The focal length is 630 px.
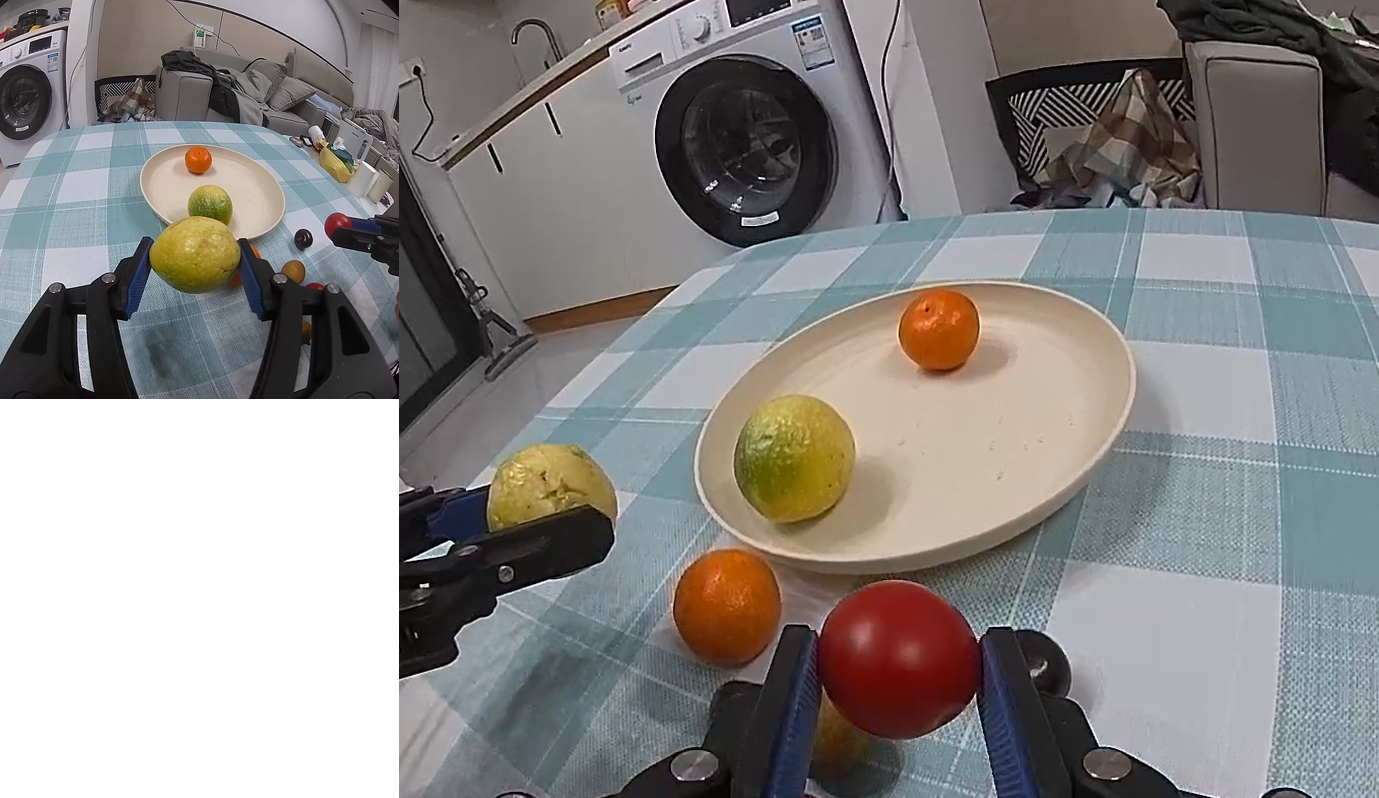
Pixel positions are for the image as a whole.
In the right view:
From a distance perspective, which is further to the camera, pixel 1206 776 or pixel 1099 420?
pixel 1099 420

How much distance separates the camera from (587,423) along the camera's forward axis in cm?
40.6

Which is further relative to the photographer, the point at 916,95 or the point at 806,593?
the point at 916,95

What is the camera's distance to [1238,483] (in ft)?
0.688

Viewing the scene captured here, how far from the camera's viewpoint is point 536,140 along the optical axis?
161.2cm

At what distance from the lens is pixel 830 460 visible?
0.772 ft

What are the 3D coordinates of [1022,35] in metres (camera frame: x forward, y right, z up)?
(1.433, 0.343, 0.981)

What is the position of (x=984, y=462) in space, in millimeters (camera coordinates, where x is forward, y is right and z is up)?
(253, 40, -26)

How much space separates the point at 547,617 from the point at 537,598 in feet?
0.069

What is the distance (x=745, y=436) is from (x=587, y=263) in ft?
6.409

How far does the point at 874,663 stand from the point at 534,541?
123 mm

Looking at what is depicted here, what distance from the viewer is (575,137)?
5.100ft

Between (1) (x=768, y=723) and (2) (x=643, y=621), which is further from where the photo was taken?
(2) (x=643, y=621)

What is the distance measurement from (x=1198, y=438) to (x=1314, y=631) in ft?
0.328

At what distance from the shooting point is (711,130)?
139.0 cm

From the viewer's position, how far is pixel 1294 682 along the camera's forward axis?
0.141 meters

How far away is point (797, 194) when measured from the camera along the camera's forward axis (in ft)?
4.288

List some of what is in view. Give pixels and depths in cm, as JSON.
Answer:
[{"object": "plate", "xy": [1021, 444], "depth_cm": 25.6}, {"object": "red fruit", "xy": [899, 657], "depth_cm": 10.2}]
